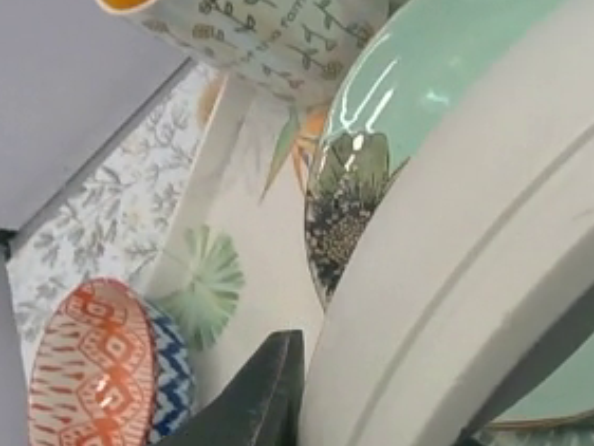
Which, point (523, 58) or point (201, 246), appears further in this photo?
point (201, 246)

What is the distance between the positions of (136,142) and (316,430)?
0.478 meters

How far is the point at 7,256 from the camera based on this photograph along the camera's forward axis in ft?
2.180

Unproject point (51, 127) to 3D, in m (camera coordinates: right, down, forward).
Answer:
(-0.168, -0.065, 0.582)

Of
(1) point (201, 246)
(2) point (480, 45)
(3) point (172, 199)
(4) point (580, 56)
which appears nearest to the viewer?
(4) point (580, 56)

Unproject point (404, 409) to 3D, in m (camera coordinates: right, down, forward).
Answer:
(0.010, 0.018, 0.079)

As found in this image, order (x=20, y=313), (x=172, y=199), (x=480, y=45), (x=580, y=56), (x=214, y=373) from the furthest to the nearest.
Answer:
(x=20, y=313)
(x=172, y=199)
(x=214, y=373)
(x=480, y=45)
(x=580, y=56)

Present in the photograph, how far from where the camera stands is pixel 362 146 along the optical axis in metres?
0.388

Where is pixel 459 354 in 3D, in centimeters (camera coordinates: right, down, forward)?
(1.5, 1.2, 7.5)

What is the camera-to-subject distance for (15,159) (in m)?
0.597

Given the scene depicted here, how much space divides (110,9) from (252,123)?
0.412ft

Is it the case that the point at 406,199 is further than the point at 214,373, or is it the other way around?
the point at 214,373

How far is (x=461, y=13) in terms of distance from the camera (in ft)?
1.193

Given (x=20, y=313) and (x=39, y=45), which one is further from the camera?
(x=20, y=313)

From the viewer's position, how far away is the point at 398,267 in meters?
0.089

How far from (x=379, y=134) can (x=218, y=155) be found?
122mm

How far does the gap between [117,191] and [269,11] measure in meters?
0.233

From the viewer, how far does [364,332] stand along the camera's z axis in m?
0.090

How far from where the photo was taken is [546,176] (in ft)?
0.244

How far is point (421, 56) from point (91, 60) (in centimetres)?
25.1

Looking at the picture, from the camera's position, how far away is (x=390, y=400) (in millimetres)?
81

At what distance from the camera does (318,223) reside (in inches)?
15.17

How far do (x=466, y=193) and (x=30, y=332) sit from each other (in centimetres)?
55.6
